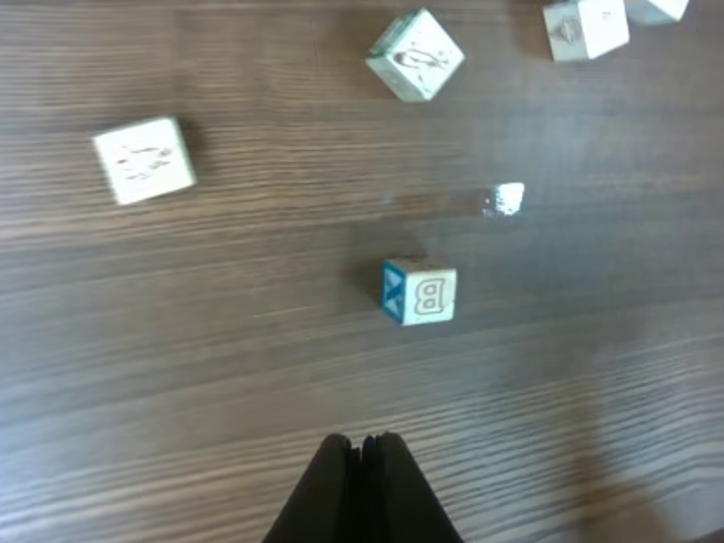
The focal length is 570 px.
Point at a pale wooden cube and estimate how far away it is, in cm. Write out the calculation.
Location: (418, 279)
Endpoints: (383, 291), (455, 291)
Span in the image = 455 - 383 = 72 px
Actual span ≈ 3.9 cm
Distance = focal length * actual span / span in the image = 570 * 3.9 / 72 = 30.9 cm
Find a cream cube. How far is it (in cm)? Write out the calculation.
Location: (143, 154)
Endpoints: (107, 172), (183, 148)
Span in the image = sqrt((183 - 107)^2 + (172 - 148)^2) = 80 px
Actual span ≈ 3.2 cm
Distance = focal length * actual span / span in the image = 570 * 3.2 / 80 = 22.8 cm
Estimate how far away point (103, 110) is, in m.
0.25
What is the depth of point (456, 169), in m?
0.32
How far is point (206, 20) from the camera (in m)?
0.25
